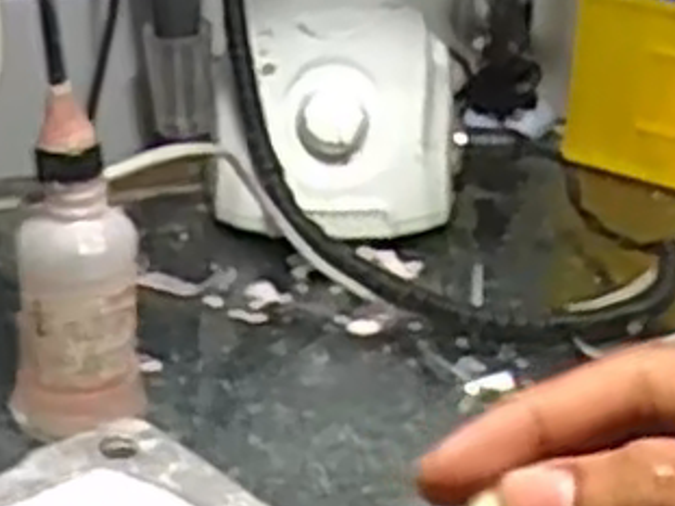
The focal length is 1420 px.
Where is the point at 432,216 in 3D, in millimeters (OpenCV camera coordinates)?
(40, -15, 596)

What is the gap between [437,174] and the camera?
59.8cm

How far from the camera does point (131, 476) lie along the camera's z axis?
1.225ft

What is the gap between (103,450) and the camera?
0.387m

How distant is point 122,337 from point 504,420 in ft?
0.650

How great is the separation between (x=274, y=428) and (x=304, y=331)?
2.78 inches

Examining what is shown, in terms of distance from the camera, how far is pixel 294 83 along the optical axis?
1.937 feet

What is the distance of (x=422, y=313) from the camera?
1.795 feet

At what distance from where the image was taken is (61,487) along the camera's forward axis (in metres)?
0.368

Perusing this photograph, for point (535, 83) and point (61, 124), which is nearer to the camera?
point (61, 124)

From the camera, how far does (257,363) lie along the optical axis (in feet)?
1.707

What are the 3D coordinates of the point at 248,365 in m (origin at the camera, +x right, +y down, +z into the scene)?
(-0.033, 0.041, 0.518)

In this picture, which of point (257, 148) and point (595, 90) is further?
point (595, 90)

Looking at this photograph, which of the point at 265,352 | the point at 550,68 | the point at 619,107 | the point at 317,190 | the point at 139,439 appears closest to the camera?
the point at 139,439

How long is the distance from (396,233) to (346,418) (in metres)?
0.123

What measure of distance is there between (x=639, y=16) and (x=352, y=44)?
141mm

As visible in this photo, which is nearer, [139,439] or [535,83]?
[139,439]

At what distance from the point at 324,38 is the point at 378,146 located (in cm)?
5.9

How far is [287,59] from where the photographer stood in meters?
0.602

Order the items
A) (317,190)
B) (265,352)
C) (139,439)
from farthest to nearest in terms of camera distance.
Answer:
(317,190)
(265,352)
(139,439)

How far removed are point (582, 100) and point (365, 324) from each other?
0.674ft

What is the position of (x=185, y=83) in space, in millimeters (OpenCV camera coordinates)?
(-68, -76, 640)

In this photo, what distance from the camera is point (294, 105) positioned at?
582mm
